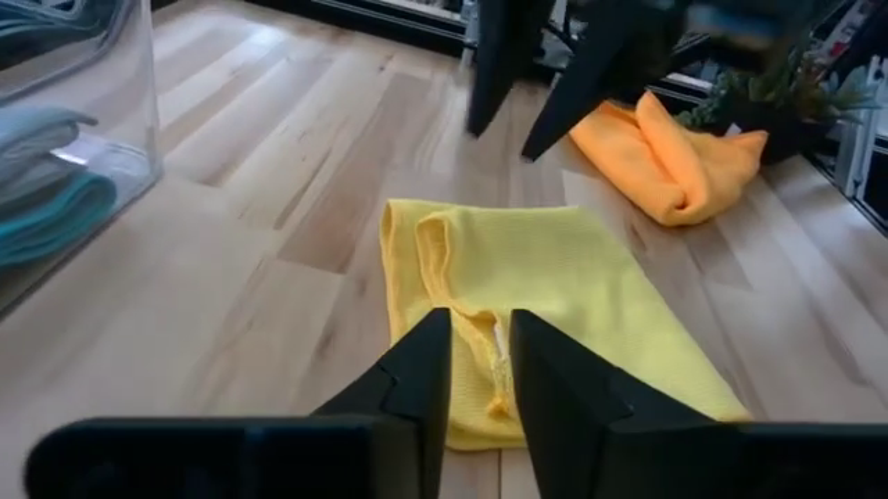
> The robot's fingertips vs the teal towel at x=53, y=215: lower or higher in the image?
lower
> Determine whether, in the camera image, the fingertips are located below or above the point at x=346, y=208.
below
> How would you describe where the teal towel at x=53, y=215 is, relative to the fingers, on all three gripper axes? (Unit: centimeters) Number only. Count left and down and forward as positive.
[18.6, -0.4, 9.4]
